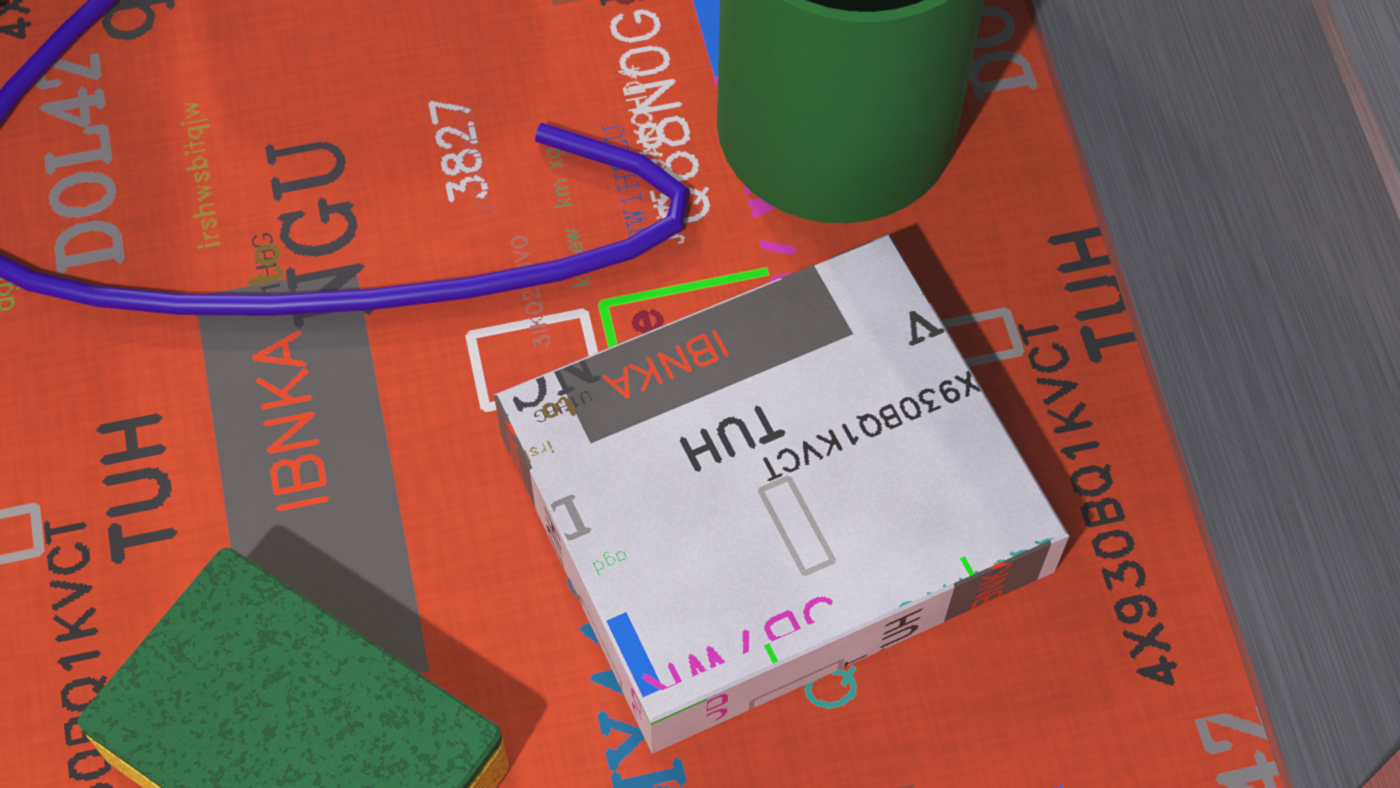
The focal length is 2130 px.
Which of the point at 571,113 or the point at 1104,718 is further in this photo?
the point at 571,113

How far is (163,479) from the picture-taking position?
56.3 centimetres

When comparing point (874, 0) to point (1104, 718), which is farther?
point (874, 0)

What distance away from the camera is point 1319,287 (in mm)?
585

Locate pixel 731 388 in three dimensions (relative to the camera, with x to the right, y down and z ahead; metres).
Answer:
(0.008, -0.001, 0.548)

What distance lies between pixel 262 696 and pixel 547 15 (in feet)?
0.76

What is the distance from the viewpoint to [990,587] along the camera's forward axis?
53.8 centimetres

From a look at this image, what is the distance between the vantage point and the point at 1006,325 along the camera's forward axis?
1.923ft

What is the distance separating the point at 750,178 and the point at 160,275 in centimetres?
16.7

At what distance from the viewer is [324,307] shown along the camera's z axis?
58.2 cm

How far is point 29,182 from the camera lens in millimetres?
605

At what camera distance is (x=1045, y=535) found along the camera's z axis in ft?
1.74

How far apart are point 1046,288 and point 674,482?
0.419 ft

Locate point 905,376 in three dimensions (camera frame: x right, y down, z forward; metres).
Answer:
(0.053, -0.005, 0.550)

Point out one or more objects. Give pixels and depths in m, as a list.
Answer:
- box [776,489]: 0.535 m

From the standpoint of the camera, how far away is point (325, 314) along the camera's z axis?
1.923 ft

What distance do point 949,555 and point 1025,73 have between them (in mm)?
169

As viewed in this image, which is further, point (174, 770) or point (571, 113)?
point (571, 113)
